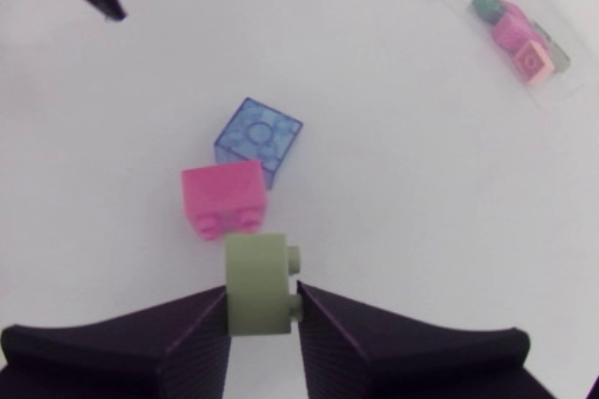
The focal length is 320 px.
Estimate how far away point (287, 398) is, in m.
0.126
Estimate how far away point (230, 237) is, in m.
0.098
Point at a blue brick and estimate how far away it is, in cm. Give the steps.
Pixel: (262, 130)
Endpoints: (227, 126), (284, 155)
Span in the image = √((284 − 227)² + (155 − 126)²) = 64 px
True span ≈ 3.0 cm
Distance = focal length × true span ÷ span in the image = 320 × 3.0 ÷ 64 = 15.0 cm
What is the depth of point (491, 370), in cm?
3.8
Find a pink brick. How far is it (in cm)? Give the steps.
Pixel: (224, 193)
Endpoints: (185, 207), (265, 193)
Span in the image = √((265 − 185)² + (207 − 193)²) = 81 px
True span ≈ 3.1 cm
Distance = focal length × true span ÷ span in the image = 320 × 3.1 ÷ 81 = 12.2 cm
